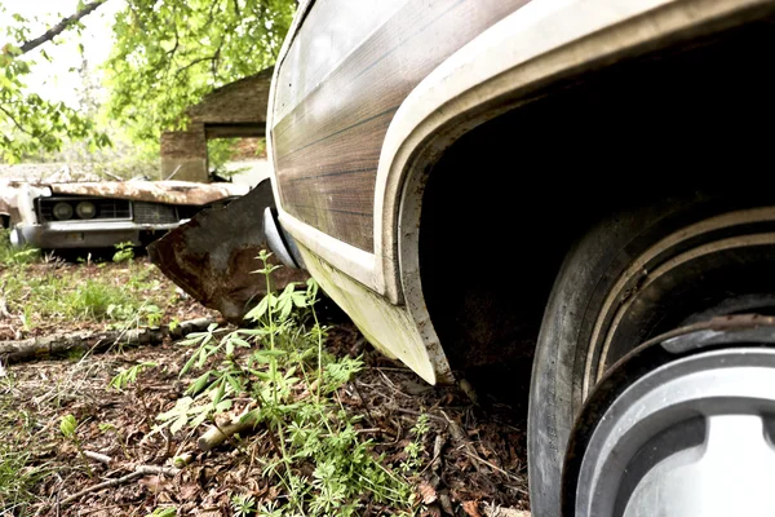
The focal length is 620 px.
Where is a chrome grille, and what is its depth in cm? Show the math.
Position in the image: (98, 203)
Edge pixels: (38, 207), (131, 210)
Span in pixels = sqrt((131 - 38)^2 + (210 - 207)^2) = 93 px
Physical span: about 61.0 cm
Distance from the camera = focal length * physical span / span in pixels = 620 * 61.0 / 93 = 406.7 cm
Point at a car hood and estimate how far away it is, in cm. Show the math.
Position in the image: (154, 190)
Edge pixels: (45, 185), (244, 193)
Span in pixels = sqrt((244 - 45)^2 + (193 - 185)^2) = 199 px
Physical span: about 128.8 cm
Distance from the camera = focal length * physical span / span in pixels = 620 * 128.8 / 199 = 401.3 cm
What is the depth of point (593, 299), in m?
1.118
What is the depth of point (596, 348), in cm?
112.8
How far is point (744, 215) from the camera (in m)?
0.981
